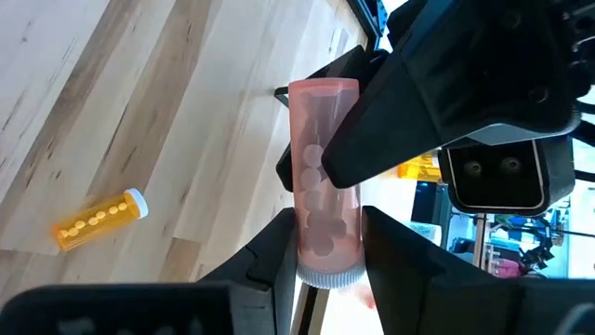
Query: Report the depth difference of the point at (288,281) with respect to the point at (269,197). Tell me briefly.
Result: Just about -33.7 cm.
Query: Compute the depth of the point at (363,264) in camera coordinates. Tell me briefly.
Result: 9.8 cm or so.
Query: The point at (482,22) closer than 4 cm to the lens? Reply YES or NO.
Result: NO.
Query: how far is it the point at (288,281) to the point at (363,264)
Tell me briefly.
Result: 3.0 cm or so.
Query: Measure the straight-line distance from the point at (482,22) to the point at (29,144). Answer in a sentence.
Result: That's roughly 27.8 cm.
